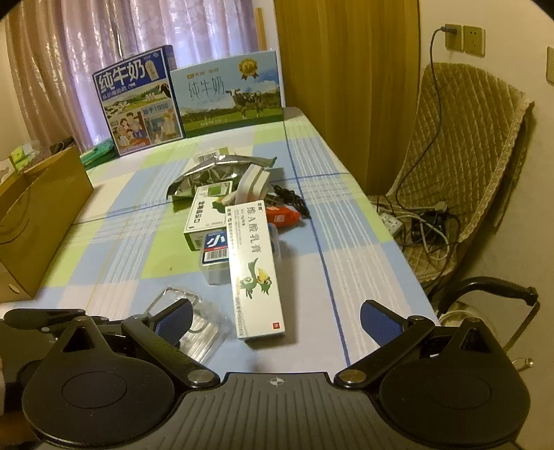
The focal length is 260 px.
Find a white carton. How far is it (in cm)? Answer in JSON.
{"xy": [258, 313], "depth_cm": 21.0}
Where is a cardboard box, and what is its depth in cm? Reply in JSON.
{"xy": [60, 196], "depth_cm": 38.6}
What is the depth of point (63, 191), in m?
0.397
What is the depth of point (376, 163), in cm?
94.5
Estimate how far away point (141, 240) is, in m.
0.355
